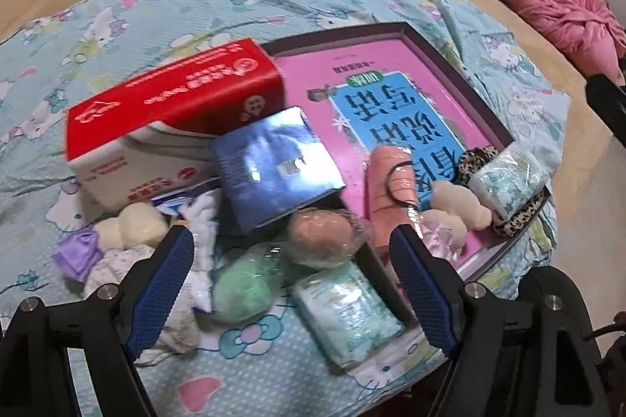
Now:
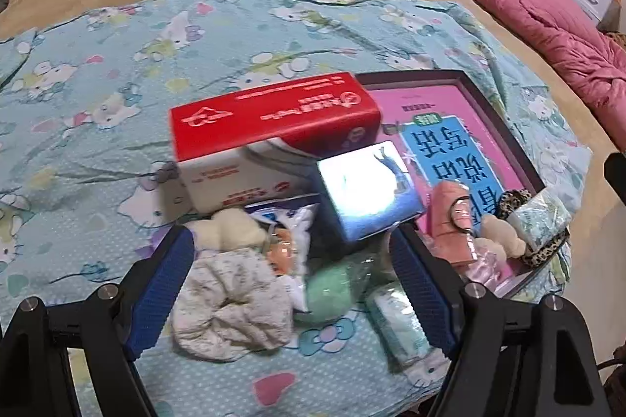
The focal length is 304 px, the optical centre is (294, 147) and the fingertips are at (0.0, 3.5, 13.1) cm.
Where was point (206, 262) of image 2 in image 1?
[106, 262]
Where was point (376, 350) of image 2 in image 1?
[309, 351]
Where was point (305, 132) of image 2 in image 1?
[189, 110]
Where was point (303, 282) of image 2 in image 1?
[208, 278]
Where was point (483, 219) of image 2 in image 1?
[434, 186]
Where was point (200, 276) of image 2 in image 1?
[102, 277]
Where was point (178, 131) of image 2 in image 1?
[71, 129]
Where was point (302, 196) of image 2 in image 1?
[205, 181]
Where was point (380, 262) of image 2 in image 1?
[292, 251]
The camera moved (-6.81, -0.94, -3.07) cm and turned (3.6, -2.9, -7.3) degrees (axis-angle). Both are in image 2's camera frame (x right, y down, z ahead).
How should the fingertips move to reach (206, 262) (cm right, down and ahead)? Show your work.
In image 1: (106, 262)
Lens distortion: too large to triangulate
Depth by eye ≈ 20.4 cm
Right of the camera ≈ -6.4 cm
Down from the camera ≈ 8.4 cm
Offset = (right, down, depth) − fingertips = (-6.4, 8.4, 20.4) − (0.0, 3.5, 13.1) = (-6.4, 4.9, 7.3) cm
Is that point where the fingertips would close? no
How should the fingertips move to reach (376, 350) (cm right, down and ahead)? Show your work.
In image 1: (309, 351)
Lens distortion: too large to triangulate
Depth by eye ≈ 20.7 cm
Right of the camera ≈ 6.9 cm
Down from the camera ≈ 17.0 cm
Offset = (right, down, depth) − fingertips = (6.9, 17.0, 20.7) − (0.0, 3.5, 13.1) = (6.9, 13.5, 7.6) cm
Is that point where the fingertips would close? no
